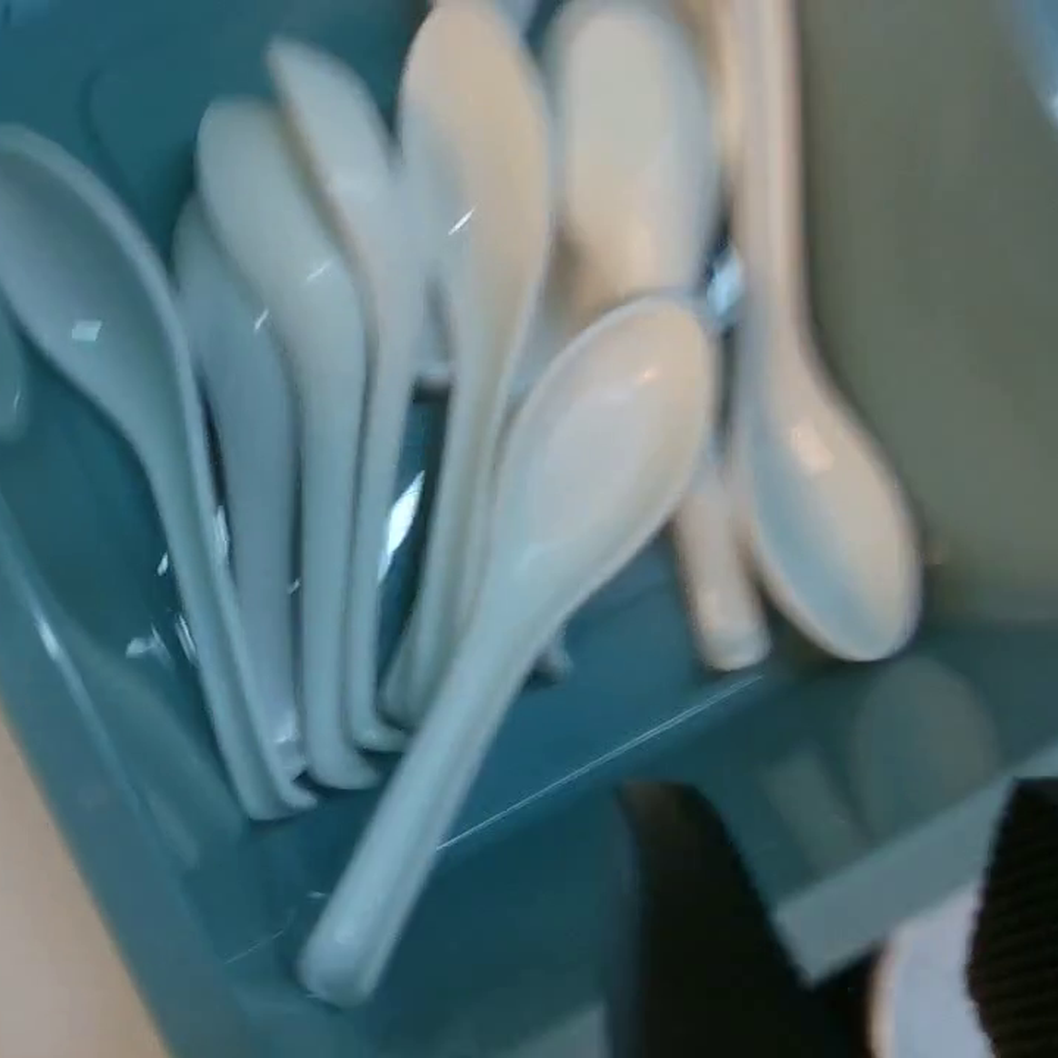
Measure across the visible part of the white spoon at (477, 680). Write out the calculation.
Real size ≈ 15.1 cm
Opposite edges: (310, 989), (684, 299)
Apparent size = √((684 - 310)² + (989 - 299)²) = 785 px
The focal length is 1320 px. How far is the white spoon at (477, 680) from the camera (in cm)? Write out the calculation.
Depth = focal length × real size / apparent size = 1320 × 15.1 / 785 = 25.4 cm
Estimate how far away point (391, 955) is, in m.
0.263
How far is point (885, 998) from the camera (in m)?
0.286
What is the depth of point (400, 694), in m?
0.281
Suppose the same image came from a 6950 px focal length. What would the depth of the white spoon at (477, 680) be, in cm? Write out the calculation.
Depth = focal length × real size / apparent size = 6950 × 15.1 / 785 = 133.7 cm
